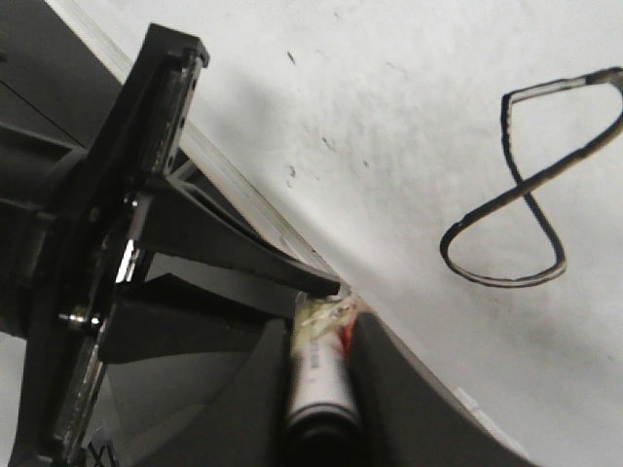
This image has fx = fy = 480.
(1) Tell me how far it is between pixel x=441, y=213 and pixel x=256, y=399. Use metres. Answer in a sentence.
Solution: Measured point to point, pixel x=441, y=213 and pixel x=256, y=399 are 0.137 metres apart.
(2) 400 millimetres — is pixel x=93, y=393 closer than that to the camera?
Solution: yes
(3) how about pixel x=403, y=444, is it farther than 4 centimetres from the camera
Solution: yes
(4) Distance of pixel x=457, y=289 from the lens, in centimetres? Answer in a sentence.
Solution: The range from the camera to pixel x=457, y=289 is 20.3 centimetres.
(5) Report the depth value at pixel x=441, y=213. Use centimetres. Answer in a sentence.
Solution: Seen from the camera, pixel x=441, y=213 lies at a depth of 19.7 centimetres.
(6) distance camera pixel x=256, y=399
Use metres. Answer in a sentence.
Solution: The camera is separated from pixel x=256, y=399 by 0.079 metres.
